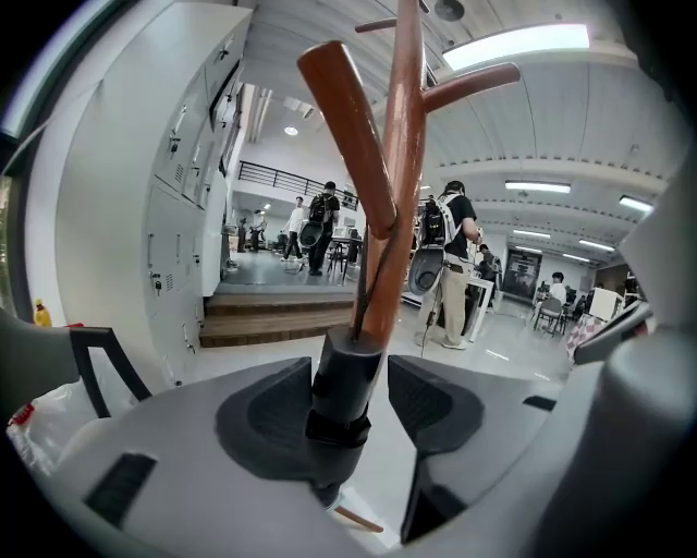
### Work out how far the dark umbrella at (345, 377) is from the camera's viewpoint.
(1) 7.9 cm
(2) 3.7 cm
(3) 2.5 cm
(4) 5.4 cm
1

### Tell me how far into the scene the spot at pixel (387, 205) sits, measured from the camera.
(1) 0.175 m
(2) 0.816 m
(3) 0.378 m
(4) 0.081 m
4

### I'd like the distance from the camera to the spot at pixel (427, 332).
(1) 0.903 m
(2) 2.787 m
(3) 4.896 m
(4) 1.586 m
4

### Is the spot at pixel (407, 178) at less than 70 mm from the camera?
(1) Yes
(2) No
2

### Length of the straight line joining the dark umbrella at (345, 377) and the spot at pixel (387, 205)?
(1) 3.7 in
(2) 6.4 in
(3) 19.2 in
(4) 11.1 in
1

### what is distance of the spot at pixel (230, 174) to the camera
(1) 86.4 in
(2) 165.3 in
2

